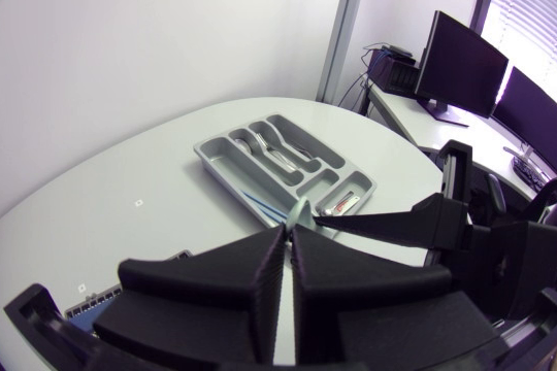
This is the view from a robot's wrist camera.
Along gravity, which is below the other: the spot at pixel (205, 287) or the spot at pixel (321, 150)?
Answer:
the spot at pixel (321, 150)
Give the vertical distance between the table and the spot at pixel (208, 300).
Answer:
34.4 cm
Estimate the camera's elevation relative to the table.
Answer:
39.0 cm
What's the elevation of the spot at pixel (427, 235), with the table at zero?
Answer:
30.5 cm
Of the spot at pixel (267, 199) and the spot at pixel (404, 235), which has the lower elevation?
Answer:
the spot at pixel (267, 199)
